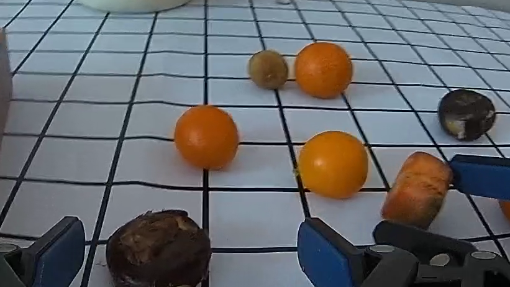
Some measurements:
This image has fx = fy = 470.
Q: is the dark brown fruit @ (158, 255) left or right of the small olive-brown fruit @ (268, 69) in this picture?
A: left
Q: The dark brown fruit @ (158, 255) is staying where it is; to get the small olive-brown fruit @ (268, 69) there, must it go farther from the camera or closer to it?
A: closer
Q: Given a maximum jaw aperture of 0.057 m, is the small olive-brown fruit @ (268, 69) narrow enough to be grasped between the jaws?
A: yep
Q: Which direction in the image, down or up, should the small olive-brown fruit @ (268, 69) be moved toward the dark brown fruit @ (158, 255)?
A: down
